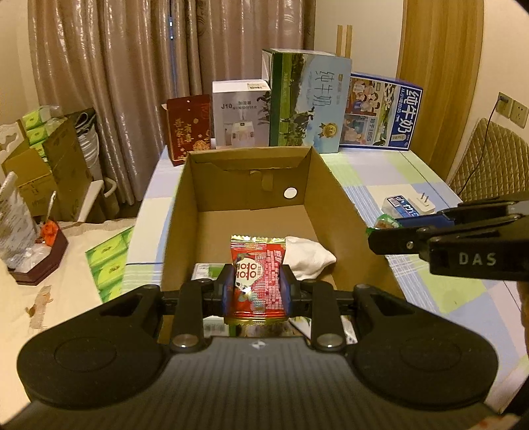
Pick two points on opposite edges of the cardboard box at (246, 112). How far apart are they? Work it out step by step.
Actual span ~ 13.1 cm
Opposite edges: (213, 114), (269, 112)
Apparent span = sqrt((269 - 213)**2 + (114 - 112)**2) = 56 px
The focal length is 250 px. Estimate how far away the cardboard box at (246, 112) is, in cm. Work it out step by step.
Depth = focal length * actual span / apparent span = 250 * 13.1 / 56 = 58.5 cm
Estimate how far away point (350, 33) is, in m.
0.824
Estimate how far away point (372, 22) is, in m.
0.666
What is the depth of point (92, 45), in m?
0.942
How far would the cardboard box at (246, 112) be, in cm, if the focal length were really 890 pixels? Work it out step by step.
Depth = focal length * actual span / apparent span = 890 * 13.1 / 56 = 208.2 cm
